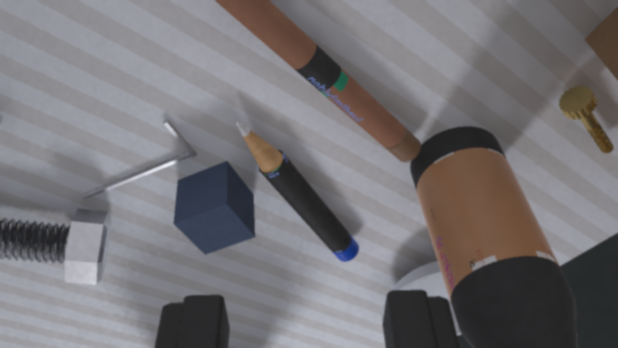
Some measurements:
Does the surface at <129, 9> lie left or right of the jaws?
left
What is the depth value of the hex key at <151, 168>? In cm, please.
25.5
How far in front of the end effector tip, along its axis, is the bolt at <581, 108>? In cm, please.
12.2
